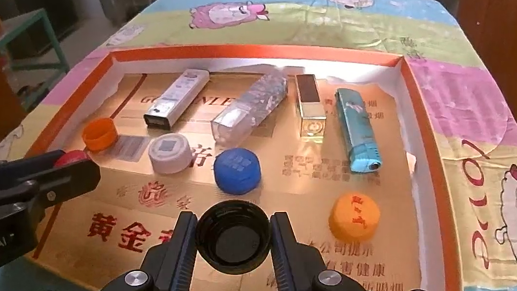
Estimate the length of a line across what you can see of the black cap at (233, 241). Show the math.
Physical size ≈ 3.1 cm
Endpoints: (233, 199), (233, 275)
Size in pixels = 275 - 199 = 76 px
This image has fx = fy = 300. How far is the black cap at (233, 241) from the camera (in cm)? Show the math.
Depth = focal length * physical size / size in pixels = 300 * 3.1 / 76 = 12.2 cm
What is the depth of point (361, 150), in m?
0.185
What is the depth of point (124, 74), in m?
0.316
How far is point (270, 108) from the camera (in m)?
0.233
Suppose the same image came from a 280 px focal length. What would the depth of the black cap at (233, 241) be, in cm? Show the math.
Depth = focal length * physical size / size in pixels = 280 * 3.1 / 76 = 11.4 cm
